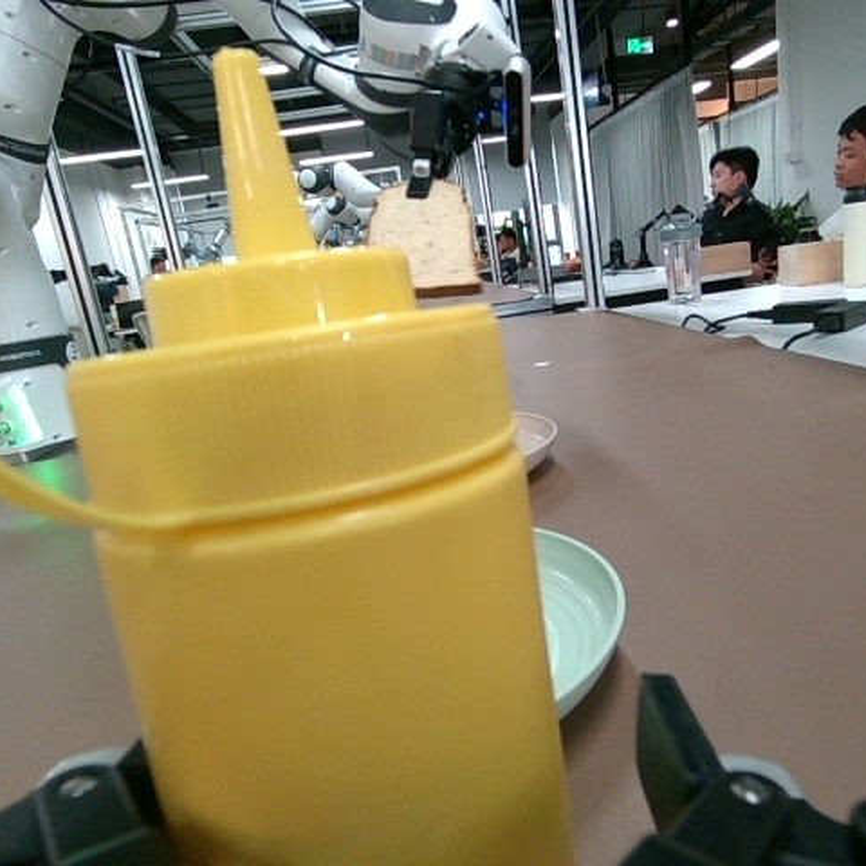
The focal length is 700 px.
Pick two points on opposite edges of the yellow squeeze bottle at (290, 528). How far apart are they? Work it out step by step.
True size ≈ 6.3 cm
Edge pixels: (120, 641), (507, 385)
Size in the image = sqrt((507 - 120)^2 + (641 - 385)^2) = 464 px
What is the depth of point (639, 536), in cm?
41.2
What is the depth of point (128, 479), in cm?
8.3
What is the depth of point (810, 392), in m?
0.669
